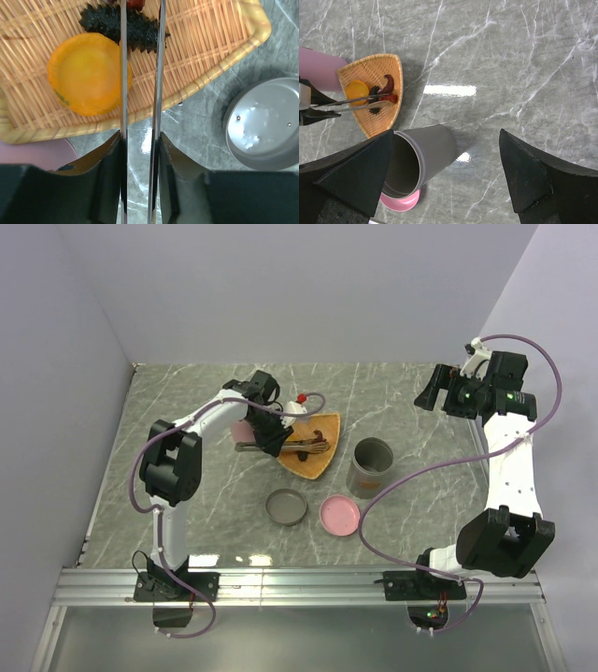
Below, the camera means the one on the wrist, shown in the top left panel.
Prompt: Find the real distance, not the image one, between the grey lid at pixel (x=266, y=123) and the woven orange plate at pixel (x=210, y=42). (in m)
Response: roughly 0.133 metres

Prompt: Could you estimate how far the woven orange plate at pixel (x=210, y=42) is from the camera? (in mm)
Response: 161 millimetres or so.

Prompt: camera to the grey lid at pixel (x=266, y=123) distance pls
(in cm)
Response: 22.3 centimetres or so.

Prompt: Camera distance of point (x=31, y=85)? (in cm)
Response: Somewhere near 14.9 centimetres.

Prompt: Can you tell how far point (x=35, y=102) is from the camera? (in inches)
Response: Looks like 6.0 inches.

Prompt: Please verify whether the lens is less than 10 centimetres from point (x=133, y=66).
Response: no

